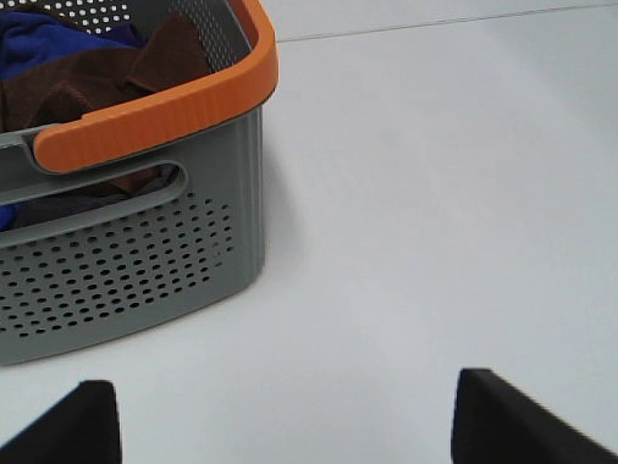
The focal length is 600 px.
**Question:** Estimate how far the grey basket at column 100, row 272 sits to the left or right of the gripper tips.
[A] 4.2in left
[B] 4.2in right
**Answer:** A

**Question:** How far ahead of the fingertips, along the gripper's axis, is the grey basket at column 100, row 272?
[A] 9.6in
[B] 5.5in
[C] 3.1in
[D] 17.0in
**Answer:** A

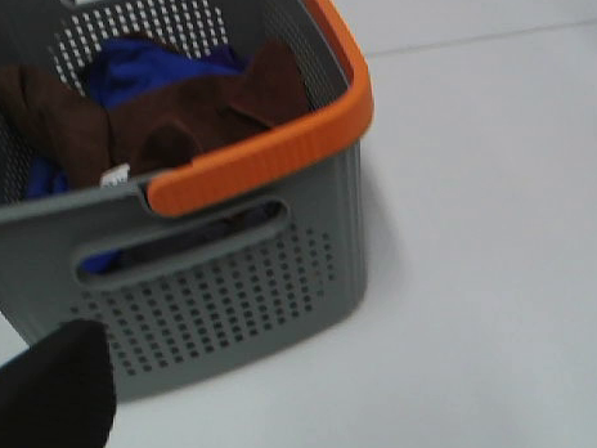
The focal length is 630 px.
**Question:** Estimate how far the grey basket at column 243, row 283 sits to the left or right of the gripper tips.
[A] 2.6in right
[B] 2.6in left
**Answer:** B

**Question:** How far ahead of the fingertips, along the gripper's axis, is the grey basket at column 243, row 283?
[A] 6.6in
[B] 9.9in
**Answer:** B

